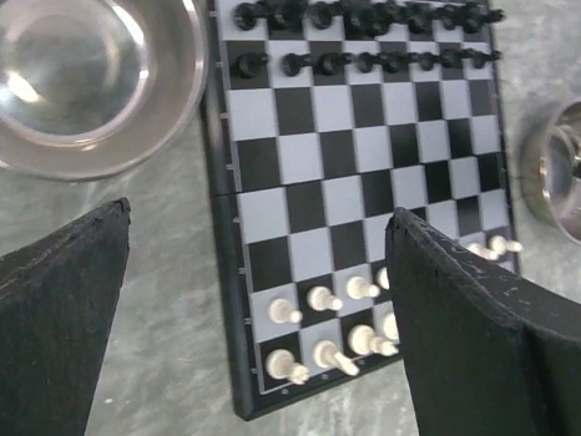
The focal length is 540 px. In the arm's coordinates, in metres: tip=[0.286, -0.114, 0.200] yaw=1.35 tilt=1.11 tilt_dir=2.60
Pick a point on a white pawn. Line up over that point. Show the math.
White pawn: pixel (281, 366)
Where the gripper would land: (96, 216)
Error right in the image ≈ 0.114 m
Error up in the image ≈ -0.093 m
Image right, in the arm's axes = (cos(yaw), sin(yaw)) = (cos(1.35), sin(1.35)) = (0.219, 0.976)
Image up, in the arm's axes = (-sin(yaw), cos(yaw)) = (-0.976, 0.219)
Move = error right × image right + error up × image up = 0.114 × (0.219, 0.976) + (-0.093) × (-0.976, 0.219) = (0.116, 0.091) m
Goal = tip + move = (0.286, -0.114) + (0.116, 0.091) = (0.402, -0.023) m
Distance to move = √(0.116² + 0.091²) = 0.147 m
Lined up already (within 0.02 m)? 0.147 ≥ 0.02, so no
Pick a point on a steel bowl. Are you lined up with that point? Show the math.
Steel bowl: pixel (56, 26)
Where the gripper would land: (96, 216)
Error right in the image ≈ -0.029 m
Error up in the image ≈ 0.104 m
Image right, in the arm's axes = (cos(yaw), sin(yaw)) = (cos(1.35), sin(1.35)) = (0.219, 0.976)
Image up, in the arm's axes = (-sin(yaw), cos(yaw)) = (-0.976, 0.219)
Move = error right × image right + error up × image up = -0.029 × (0.219, 0.976) + 0.104 × (-0.976, 0.219) = (-0.108, -0.006) m
Goal = tip + move = (0.286, -0.114) + (-0.108, -0.006) = (0.178, -0.120) m
Distance to move = √((-0.108)² + (-0.006)²) = 0.108 m
Lined up (within 0.02 m)? 0.108 ≥ 0.02, so no
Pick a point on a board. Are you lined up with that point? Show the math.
Board: pixel (347, 145)
Where the gripper would land: (96, 216)
Error right in the image ≈ 0.166 m
Error up in the image ≈ 0.053 m
Image right, in the arm's axes = (cos(yaw), sin(yaw)) = (cos(1.35), sin(1.35)) = (0.219, 0.976)
Image up, in the arm's axes = (-sin(yaw), cos(yaw)) = (-0.976, 0.219)
Move = error right × image right + error up × image up = 0.166 × (0.219, 0.976) + 0.053 × (-0.976, 0.219) = (-0.015, 0.174) m
Goal = tip + move = (0.286, -0.114) + (-0.015, 0.174) = (0.271, 0.060) m
Distance to move = √((-0.015)² + 0.174²) = 0.175 m
Lined up (within 0.02 m)? 0.175 ≥ 0.02, so no
